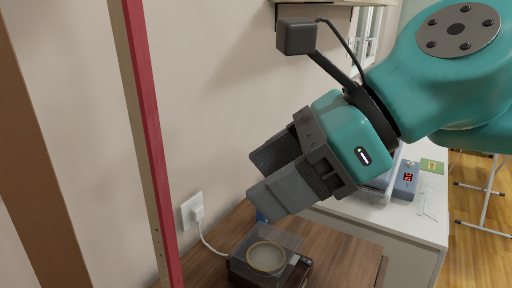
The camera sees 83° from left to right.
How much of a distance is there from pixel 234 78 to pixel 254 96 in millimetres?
138

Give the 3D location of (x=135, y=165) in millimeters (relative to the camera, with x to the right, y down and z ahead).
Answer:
(-251, 45, 605)

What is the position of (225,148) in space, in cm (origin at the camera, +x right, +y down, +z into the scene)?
(-9.3, 1.4, 88.3)

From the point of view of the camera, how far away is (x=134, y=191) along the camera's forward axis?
618mm

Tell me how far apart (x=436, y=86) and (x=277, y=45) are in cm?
11.7

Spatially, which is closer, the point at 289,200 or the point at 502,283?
the point at 289,200

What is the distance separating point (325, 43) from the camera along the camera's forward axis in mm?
1457

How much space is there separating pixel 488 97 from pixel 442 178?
110.0 centimetres

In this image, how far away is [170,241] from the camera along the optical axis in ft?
1.039

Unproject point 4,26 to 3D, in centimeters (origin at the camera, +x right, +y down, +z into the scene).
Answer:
(-13.3, -6.2, 15.3)

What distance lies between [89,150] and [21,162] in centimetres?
36.3

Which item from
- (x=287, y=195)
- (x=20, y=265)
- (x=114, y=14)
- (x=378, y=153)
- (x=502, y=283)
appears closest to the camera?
(x=378, y=153)

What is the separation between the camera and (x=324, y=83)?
62.43 inches

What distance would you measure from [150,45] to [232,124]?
0.369 metres

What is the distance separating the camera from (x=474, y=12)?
20.6 cm

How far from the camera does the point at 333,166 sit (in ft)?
0.736

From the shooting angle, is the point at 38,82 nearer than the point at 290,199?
No

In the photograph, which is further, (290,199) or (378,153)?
(290,199)

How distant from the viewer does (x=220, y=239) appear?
0.834 meters

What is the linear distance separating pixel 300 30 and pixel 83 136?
1.463 feet

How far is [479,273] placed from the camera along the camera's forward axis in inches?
70.79

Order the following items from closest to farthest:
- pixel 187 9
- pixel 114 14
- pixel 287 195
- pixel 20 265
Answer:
1. pixel 287 195
2. pixel 114 14
3. pixel 20 265
4. pixel 187 9

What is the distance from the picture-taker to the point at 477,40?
0.196 metres
